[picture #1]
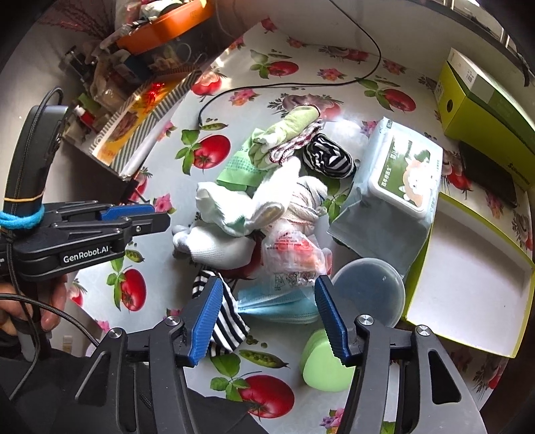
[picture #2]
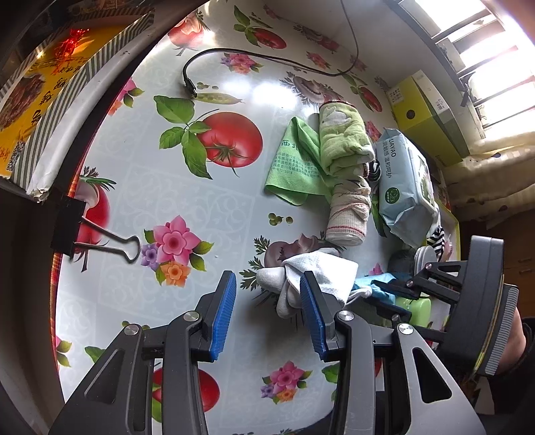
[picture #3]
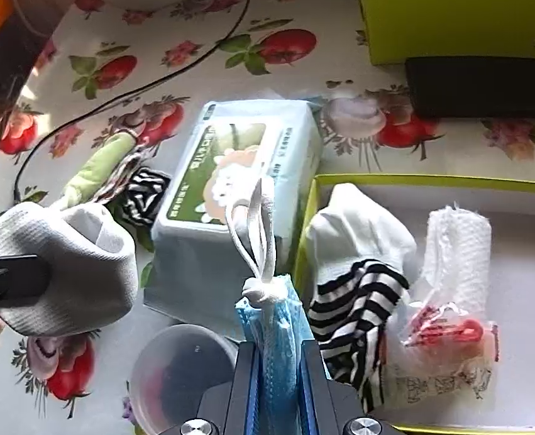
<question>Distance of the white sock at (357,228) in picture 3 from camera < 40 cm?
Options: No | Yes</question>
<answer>Yes</answer>
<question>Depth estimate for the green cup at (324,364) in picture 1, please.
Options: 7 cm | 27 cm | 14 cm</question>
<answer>14 cm</answer>
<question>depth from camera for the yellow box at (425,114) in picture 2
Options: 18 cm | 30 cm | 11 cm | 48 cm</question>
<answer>30 cm</answer>
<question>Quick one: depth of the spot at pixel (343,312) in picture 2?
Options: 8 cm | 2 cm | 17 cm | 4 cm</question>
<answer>8 cm</answer>
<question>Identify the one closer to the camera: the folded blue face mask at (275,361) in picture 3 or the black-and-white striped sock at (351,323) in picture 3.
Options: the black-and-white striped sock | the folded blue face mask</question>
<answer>the folded blue face mask</answer>
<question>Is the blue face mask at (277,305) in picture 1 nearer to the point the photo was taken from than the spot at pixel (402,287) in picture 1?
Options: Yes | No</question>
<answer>No</answer>
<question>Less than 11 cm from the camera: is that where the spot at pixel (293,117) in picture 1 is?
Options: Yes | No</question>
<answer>No</answer>
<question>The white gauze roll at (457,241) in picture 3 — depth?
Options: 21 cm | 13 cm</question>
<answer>21 cm</answer>
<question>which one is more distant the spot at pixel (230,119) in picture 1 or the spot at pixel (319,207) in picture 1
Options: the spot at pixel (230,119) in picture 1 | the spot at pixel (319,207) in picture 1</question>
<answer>the spot at pixel (230,119) in picture 1</answer>
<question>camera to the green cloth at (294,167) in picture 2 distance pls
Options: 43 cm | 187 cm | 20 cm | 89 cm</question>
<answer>20 cm</answer>
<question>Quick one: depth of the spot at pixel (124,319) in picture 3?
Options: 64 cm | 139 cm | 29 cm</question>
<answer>29 cm</answer>
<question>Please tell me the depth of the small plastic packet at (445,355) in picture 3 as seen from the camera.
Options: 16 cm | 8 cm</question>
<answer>16 cm</answer>
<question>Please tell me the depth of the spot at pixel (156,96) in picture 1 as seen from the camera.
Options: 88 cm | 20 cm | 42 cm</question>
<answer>42 cm</answer>
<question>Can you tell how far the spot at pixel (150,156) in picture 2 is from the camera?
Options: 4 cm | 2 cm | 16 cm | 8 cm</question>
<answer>16 cm</answer>
